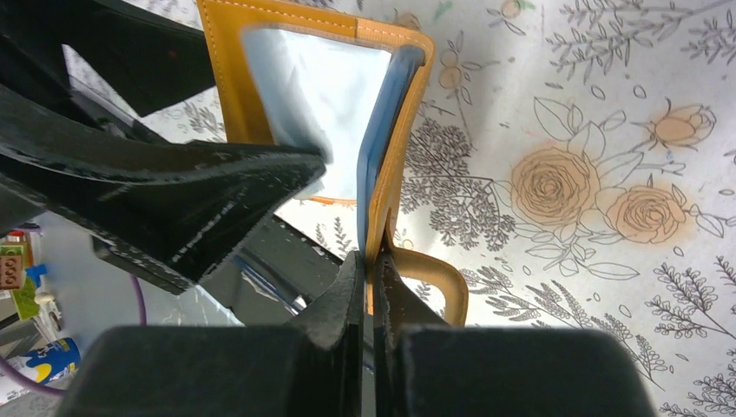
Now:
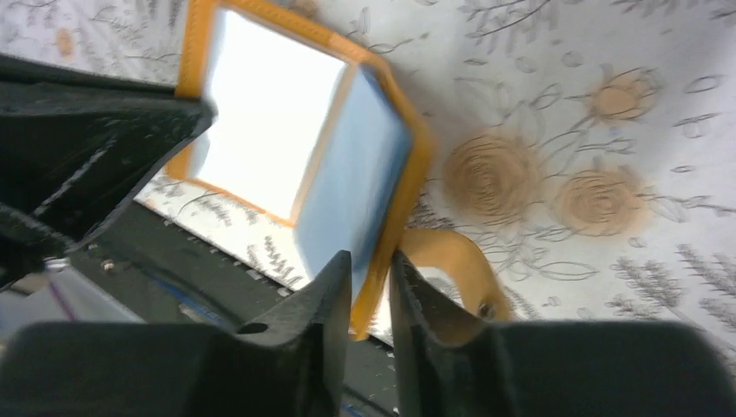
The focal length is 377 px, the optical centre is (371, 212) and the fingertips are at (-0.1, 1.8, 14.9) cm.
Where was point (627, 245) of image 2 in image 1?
[671, 253]
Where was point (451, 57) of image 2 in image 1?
[533, 80]
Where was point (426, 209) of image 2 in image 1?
[492, 206]
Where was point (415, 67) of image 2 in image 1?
[499, 85]
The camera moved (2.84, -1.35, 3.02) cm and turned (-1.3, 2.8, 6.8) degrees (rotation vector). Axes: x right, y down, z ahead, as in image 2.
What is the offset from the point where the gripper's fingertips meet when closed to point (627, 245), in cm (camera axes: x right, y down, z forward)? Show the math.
In image 1: (671, 253)
Lens distortion: small
Corrected for the turn = (671, 253) rotated by (1.3, -2.8, -6.8) degrees = (644, 210)
Shift in y = 210 − 245 = -35 px
Pixels from centre = 210 − 212 = -2 px
Depth = (focal length × move down − pixels from centre × move ahead) ÷ shift = (377 × (-1.35) − (-2) × 3.02) ÷ (-35) = (-508.95 − (-6.04)) ÷ (-35) = -502.91 ÷ (-35) = 14.4 cm
Right of the camera = (x − centre x) × depth ÷ focal length = (627 − 371) × 14.4 ÷ 377 = 9.8 cm
Down from the camera = (y − centre y) × depth ÷ focal length = (245 − 212) × 14.4 ÷ 377 = 1.3 cm
From the fingertips = (right, down, depth) − fingertips = (9.8, 1.3, 14.4) − (-0.1, 1.8, 14.9) = (9.9, -0.5, -0.5) cm
If I closed now, would that point be between the fingertips? no
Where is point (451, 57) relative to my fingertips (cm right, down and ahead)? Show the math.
In image 1: (533, 80)
Lens distortion: small
Corrected for the turn = (533, 80) rotated by (1.3, -2.8, -6.8) degrees = (496, 56)
Shift in x = 496 − 451 = 45 px
Pixels from centre = 496 − 371 = 125 px
Depth = (focal length × move right − pixels from centre × move ahead) ÷ shift = (377 × 2.84 − 125 × 3.02) ÷ 45 = (1070.68 − 377.5) ÷ 45 = 693.18 ÷ 45 = 15.4 cm
Right of the camera = (x − centre x) × depth ÷ focal length = (451 − 371) × 15.4 ÷ 377 = 3.3 cm
Down from the camera = (y − centre y) × depth ÷ focal length = (57 − 212) × 15.4 ÷ 377 = -6.3 cm
From the fingertips = (right, down, depth) − fingertips = (3.3, -6.3, 15.4) − (-0.1, 1.8, 14.9) = (3.4, -8.1, 0.5) cm
If I closed now, would that point be between the fingertips? no
